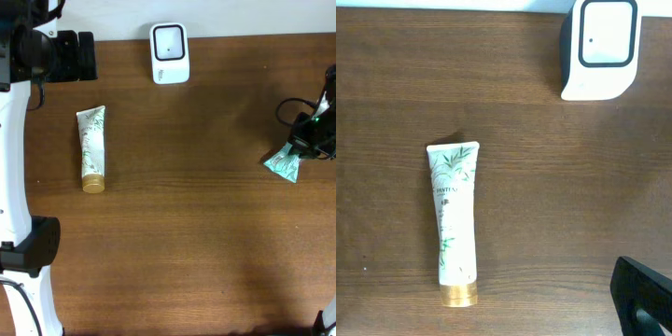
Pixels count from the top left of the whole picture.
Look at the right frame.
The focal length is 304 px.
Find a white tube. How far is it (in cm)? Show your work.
Position in the image: (455, 219)
Edges: (453, 144), (467, 305)
Apparent size = sqrt((467 - 453)^2 + (305 - 144)^2) = 162 px
Real size ≈ 21.0 cm
Distance = focal length * real size / apparent size = 304 * 21.0 / 162 = 39.4 cm
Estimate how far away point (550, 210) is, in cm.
43.5
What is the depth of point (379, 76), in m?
0.455
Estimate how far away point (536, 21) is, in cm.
47.1
